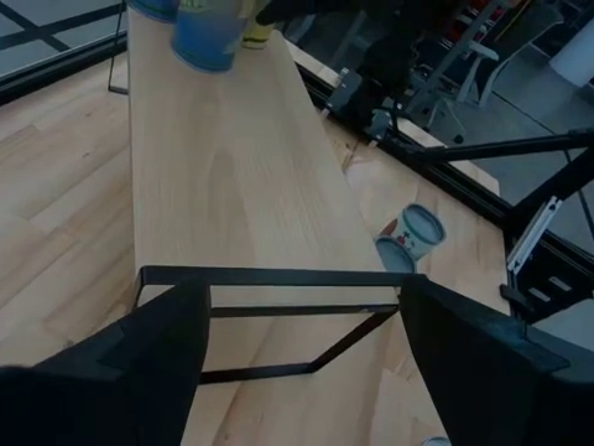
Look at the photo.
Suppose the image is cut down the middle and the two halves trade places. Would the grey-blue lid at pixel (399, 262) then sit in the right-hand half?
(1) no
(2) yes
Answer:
1
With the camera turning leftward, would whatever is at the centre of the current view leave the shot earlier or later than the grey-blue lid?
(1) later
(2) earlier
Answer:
1
